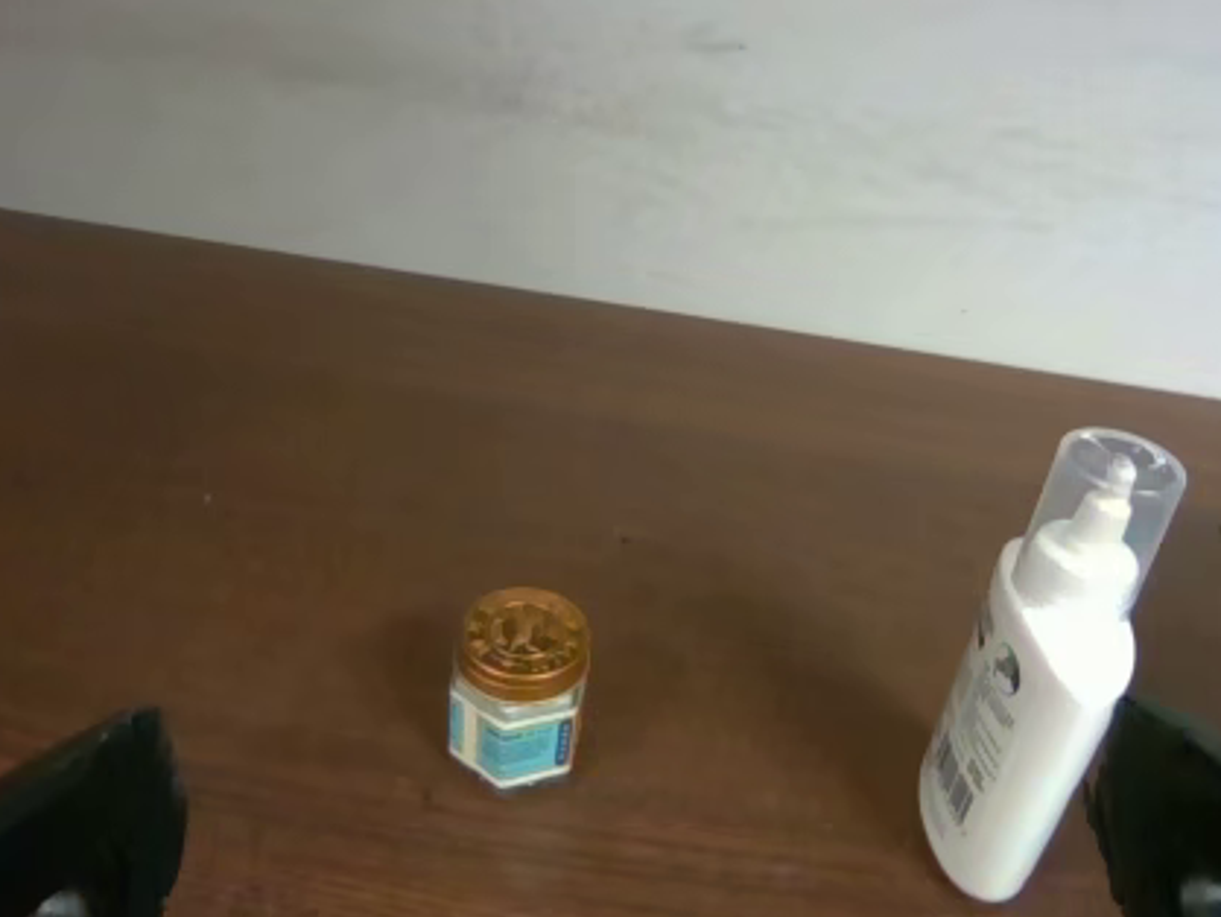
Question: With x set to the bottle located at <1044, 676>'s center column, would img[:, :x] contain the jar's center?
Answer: Yes

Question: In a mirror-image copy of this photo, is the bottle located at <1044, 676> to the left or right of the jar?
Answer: Left

